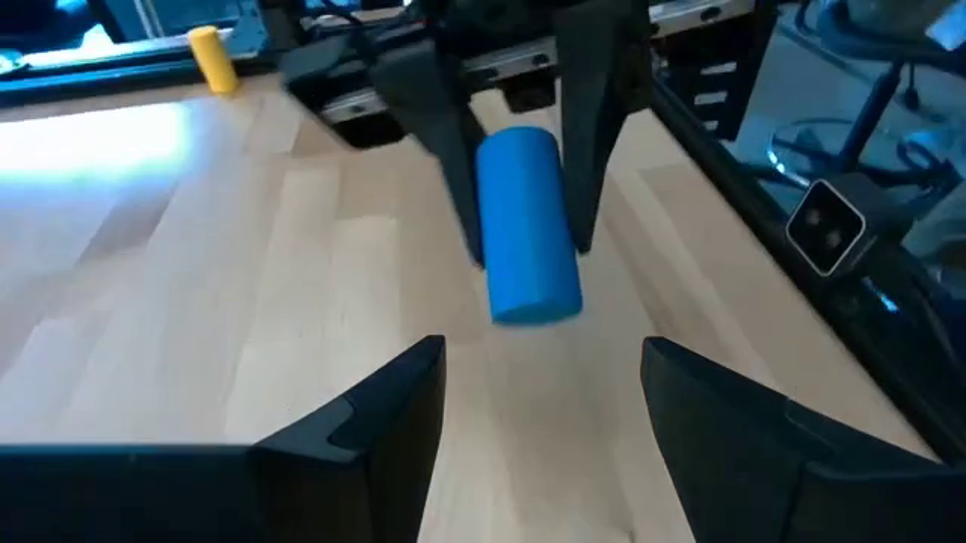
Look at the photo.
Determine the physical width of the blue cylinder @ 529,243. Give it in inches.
Around 1.0 in.

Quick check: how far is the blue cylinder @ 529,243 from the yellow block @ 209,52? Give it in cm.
Around 51.3 cm.

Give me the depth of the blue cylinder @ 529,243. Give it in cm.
Around 14.1 cm.

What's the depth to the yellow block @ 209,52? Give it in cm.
Around 49.6 cm.

